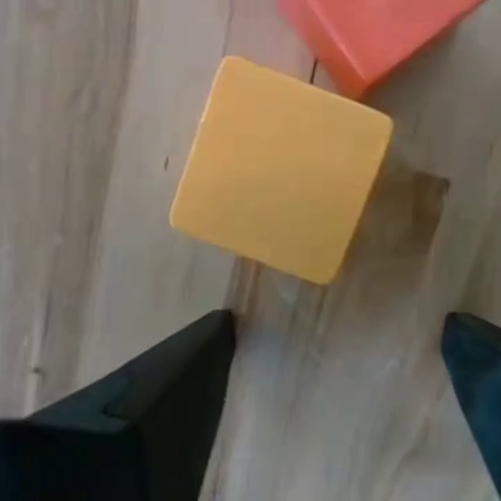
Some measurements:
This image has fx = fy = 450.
Prompt: In the wrist-mounted camera's picture, how far above or below the tool's aim does the red-orange block @ x=377, y=34 appear (meters)? Format: JSON Count down as positive.
Response: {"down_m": -0.064}

Prompt: Aligning with the yellow cube @ x=279, y=166. Lateral correction? Vertical correction (meters)? Format: JSON Use signs: + is right and down.
Response: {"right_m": -0.014, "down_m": -0.043}

Prompt: how far sideways is the red-orange block @ x=377, y=34 from the tool tip
(in meters) Format: JSON Positive means right.
Response: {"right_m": 0.002}

